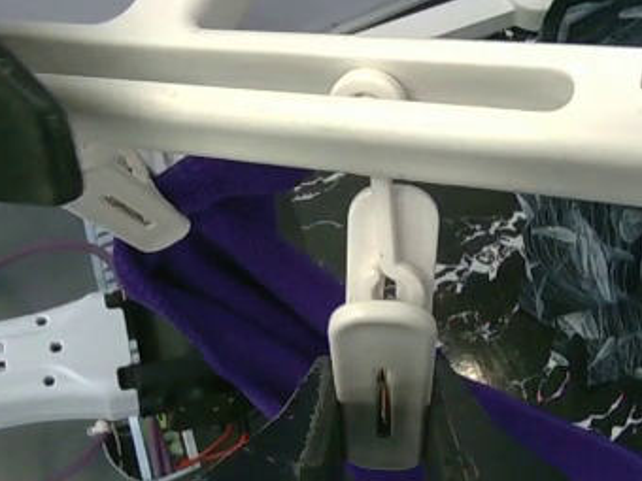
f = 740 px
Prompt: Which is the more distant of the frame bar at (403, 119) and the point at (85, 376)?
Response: The point at (85, 376).

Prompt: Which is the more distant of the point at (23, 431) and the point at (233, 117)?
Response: The point at (23, 431).

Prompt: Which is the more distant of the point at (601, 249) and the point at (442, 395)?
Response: The point at (601, 249).

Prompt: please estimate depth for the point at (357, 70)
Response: ~112 mm.

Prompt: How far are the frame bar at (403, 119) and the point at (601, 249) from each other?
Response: ~415 mm.

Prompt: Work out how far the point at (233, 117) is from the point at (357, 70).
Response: ~21 mm.

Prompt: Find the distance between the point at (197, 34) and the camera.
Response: ~122 mm.

